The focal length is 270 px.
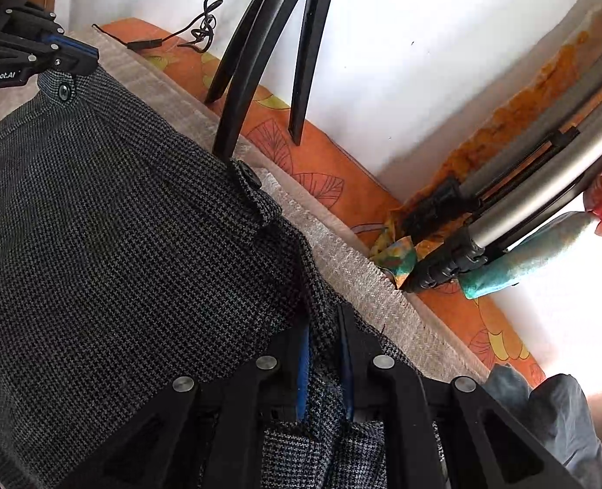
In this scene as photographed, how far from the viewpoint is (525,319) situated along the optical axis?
0.709 feet

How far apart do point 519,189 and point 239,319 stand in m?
0.157

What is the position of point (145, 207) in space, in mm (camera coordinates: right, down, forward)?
(-76, -18, 114)

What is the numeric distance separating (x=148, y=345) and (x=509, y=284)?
0.202 metres

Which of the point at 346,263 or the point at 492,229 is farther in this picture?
the point at 346,263

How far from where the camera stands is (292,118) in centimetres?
21.0

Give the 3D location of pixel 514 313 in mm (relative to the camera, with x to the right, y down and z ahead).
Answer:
(238, 79, 224)

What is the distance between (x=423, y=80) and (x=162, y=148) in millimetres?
193

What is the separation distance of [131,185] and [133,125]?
1.76 inches

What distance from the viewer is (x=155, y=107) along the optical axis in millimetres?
187

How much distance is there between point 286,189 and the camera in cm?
19.3

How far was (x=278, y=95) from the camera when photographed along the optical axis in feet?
0.853

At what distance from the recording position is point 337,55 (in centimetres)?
19.4

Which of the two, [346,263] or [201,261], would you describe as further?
[346,263]

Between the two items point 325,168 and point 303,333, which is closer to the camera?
point 303,333

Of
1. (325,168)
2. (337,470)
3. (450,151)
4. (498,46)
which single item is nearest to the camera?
(337,470)

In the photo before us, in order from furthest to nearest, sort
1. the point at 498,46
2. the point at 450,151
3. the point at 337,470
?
the point at 450,151 > the point at 498,46 > the point at 337,470

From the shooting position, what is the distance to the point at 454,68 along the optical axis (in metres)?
0.145

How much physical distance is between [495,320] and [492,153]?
0.607 ft

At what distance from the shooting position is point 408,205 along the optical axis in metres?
0.202

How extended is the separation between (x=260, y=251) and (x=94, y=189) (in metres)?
0.102

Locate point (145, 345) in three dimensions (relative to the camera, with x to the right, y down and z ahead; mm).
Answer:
(-65, 41, 92)

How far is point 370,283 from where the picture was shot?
178 millimetres
